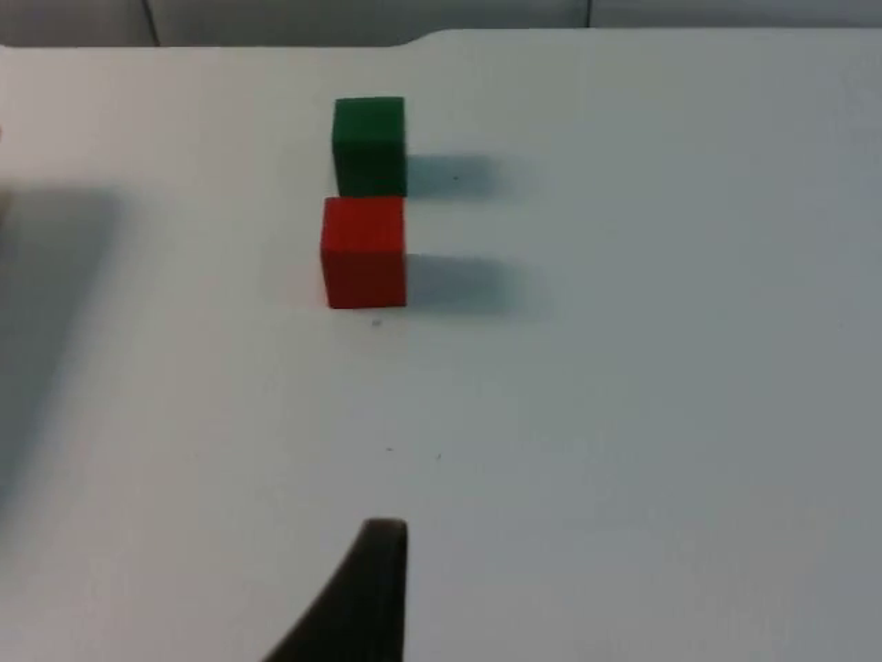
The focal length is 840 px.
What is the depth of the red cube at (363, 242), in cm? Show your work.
Actual size ~ 6.8 cm
Edges: (363, 197), (363, 306)
Apparent size = 306 - 197 = 109 px
Distance = focal length * actual size / apparent size = 840 * 6.8 / 109 = 52.4 cm
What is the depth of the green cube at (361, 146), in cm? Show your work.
Actual size ~ 4.7 cm
Edges: (332, 146), (404, 146)
Apparent size = 404 - 332 = 72 px
Distance = focal length * actual size / apparent size = 840 * 4.7 / 72 = 54.8 cm
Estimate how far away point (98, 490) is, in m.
0.452
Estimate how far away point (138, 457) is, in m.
0.465
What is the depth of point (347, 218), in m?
0.511
